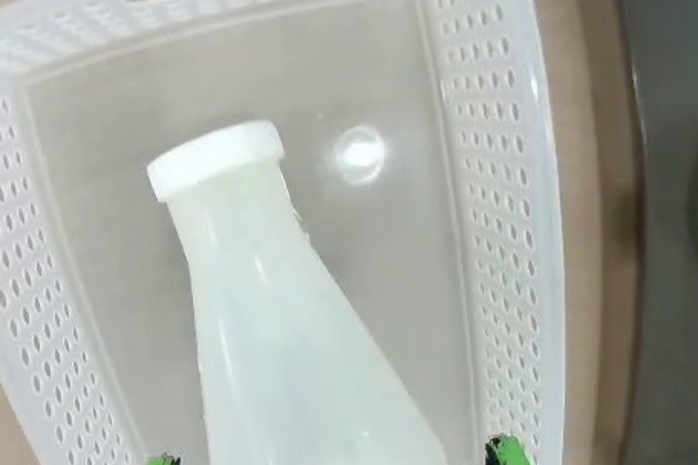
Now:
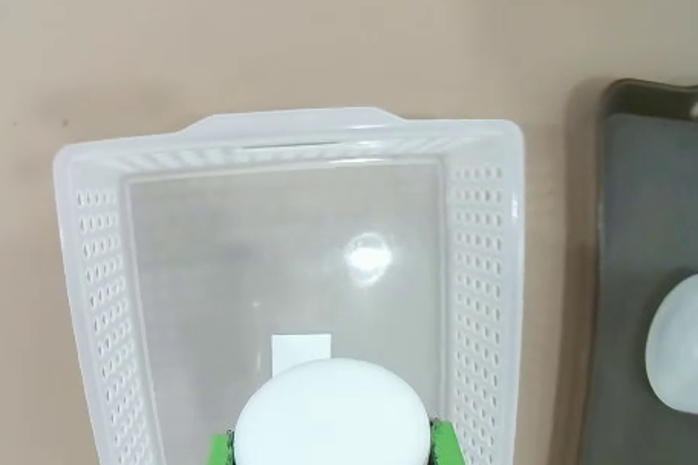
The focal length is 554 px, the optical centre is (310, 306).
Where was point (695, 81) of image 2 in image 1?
out of view
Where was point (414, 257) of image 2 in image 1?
[400, 120]
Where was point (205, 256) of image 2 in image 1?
[132, 157]
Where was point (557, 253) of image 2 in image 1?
[583, 101]
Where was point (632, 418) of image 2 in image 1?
[691, 302]
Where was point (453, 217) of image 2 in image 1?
[444, 62]
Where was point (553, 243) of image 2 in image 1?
[576, 89]
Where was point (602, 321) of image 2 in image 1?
[647, 184]
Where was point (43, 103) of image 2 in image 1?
out of view
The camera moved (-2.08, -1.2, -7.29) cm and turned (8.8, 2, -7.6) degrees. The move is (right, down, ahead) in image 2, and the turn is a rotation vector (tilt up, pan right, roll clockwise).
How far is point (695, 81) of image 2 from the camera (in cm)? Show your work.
In image 1: out of view, so can't triangulate
Depth ≈ 31.3 cm
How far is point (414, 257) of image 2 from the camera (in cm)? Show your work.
In image 1: (400, 120)
Lens distortion: too large to triangulate
Depth ≈ 32.1 cm
